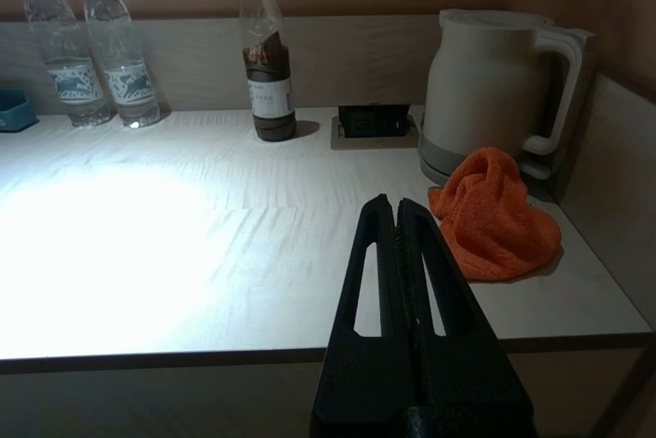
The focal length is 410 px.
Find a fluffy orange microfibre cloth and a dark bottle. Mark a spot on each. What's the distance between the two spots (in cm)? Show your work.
Fluffy orange microfibre cloth: pixel (500, 232), depth ≈ 36.9 cm
Dark bottle: pixel (267, 68), depth ≈ 56.2 cm
Gap across the image ≈ 34.3 cm
Depth gap = 56.2 − 36.9 = 19.3 cm
Distance = √(gap across the image² + depth gap²) = √(34.3² + 19.3²) = 39.4 cm
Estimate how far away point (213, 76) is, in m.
0.697
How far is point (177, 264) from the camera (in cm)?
40.8
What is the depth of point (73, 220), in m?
0.470
